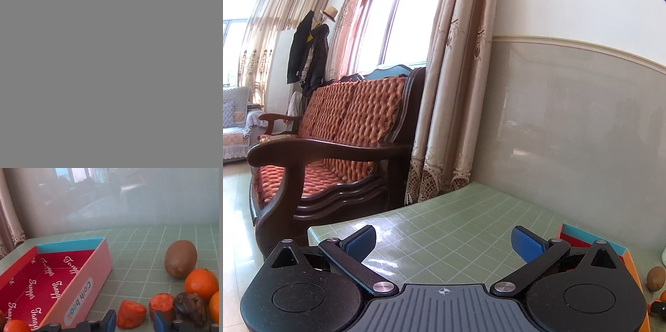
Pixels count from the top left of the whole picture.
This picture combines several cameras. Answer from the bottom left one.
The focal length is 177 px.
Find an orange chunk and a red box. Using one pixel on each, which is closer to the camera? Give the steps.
Orange chunk: pixel (130, 317), depth: about 18.1 cm
Red box: pixel (82, 287), depth: about 20.2 cm
Comparison: 18.1 < 20.2
Closer to the camera: orange chunk
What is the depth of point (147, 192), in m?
0.424
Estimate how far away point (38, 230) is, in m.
0.611
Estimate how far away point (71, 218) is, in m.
0.538
